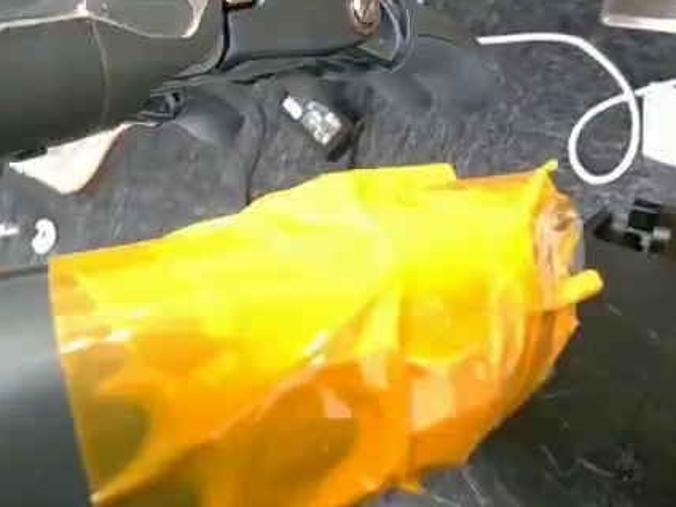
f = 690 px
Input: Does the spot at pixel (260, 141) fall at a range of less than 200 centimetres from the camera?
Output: Yes.
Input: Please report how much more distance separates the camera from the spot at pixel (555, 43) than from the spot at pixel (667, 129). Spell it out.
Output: Thirteen centimetres.
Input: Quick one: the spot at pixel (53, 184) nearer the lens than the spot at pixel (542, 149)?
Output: No.
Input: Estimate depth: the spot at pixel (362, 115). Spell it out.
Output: Eighty-two centimetres.
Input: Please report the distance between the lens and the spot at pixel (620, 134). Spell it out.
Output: Sixty-nine centimetres.
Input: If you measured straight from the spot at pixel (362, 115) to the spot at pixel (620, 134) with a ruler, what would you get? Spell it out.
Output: Twenty-nine centimetres.
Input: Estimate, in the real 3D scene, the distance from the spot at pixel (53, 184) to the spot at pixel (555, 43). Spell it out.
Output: Seventy-three centimetres.
